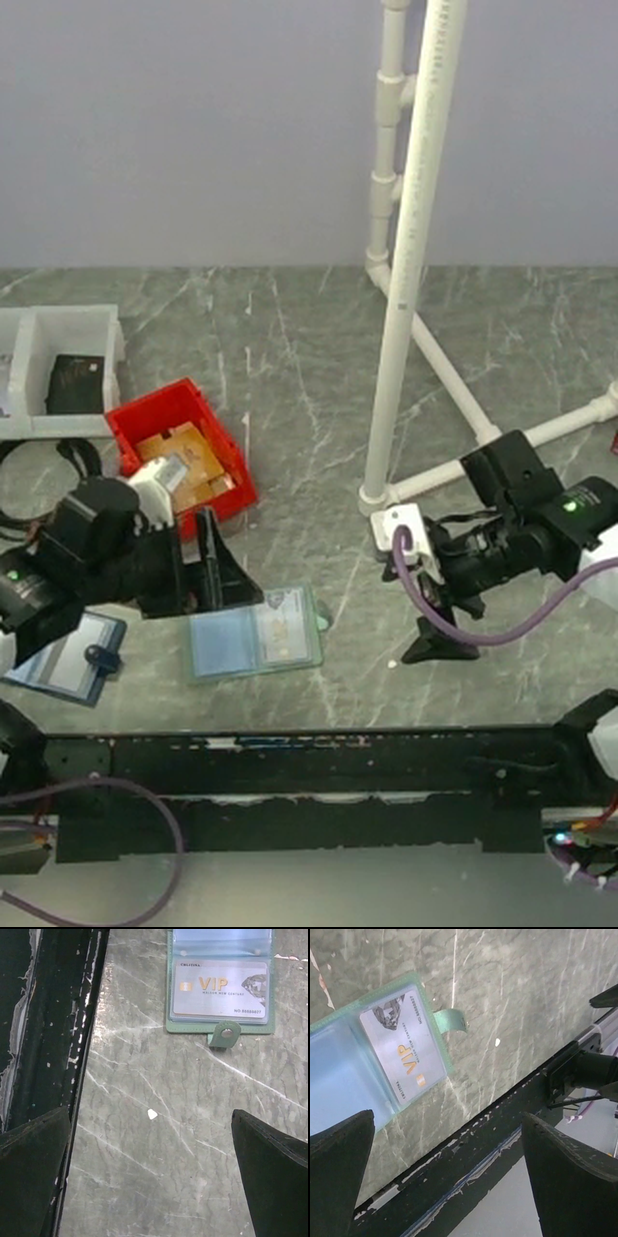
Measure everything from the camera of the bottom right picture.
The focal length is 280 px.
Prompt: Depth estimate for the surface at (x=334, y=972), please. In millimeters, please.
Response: 194 mm

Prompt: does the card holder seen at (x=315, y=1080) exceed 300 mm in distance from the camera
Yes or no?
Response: no

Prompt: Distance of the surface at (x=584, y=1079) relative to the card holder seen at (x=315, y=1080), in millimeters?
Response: 418 mm

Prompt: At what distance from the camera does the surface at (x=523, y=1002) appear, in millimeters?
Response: 362 mm

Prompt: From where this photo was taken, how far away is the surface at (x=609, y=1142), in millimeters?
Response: 791 mm

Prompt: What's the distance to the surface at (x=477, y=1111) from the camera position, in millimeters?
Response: 339 mm

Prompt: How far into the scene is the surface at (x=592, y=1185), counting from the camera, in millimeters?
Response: 71 mm

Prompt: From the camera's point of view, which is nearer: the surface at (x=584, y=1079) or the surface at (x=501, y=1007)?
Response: the surface at (x=501, y=1007)

